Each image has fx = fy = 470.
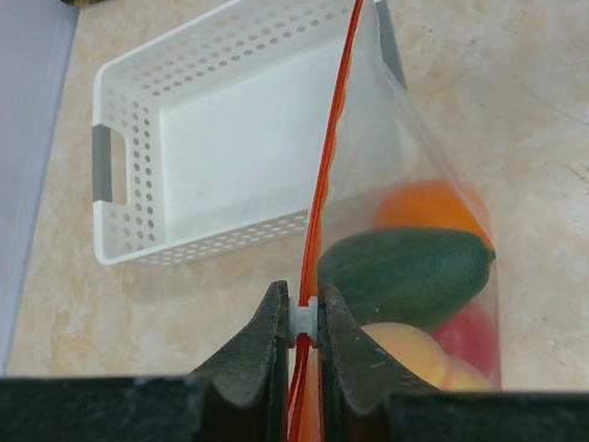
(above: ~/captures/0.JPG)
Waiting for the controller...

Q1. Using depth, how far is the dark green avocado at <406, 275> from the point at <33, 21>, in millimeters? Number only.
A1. 665

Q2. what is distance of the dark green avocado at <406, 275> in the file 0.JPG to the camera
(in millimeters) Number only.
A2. 175

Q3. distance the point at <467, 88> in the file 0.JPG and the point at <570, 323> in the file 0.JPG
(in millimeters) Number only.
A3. 203

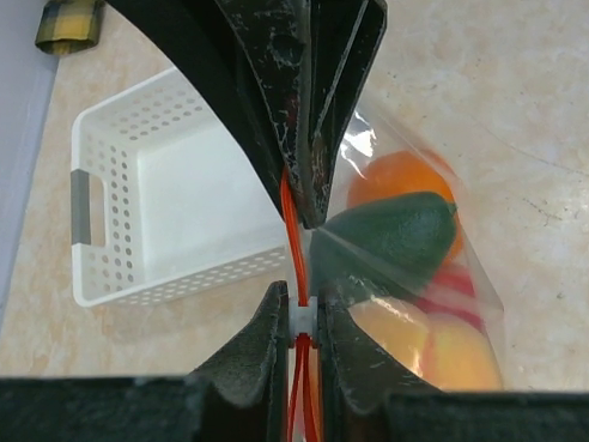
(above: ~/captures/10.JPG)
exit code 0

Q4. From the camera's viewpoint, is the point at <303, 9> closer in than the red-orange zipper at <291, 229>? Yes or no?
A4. Yes

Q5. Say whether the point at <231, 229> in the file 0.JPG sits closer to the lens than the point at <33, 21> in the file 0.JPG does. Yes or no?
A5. Yes

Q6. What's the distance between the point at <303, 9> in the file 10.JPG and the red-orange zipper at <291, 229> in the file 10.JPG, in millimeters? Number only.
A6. 72

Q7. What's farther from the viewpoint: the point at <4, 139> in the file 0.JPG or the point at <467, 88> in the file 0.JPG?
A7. point at <4, 139> in the file 0.JPG

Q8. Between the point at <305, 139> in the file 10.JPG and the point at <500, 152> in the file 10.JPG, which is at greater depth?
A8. point at <500, 152> in the file 10.JPG

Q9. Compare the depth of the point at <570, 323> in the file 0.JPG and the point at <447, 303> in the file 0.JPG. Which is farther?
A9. point at <570, 323> in the file 0.JPG

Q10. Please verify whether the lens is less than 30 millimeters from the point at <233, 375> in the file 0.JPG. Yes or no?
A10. No

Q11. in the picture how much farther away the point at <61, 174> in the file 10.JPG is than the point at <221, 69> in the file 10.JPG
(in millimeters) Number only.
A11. 485

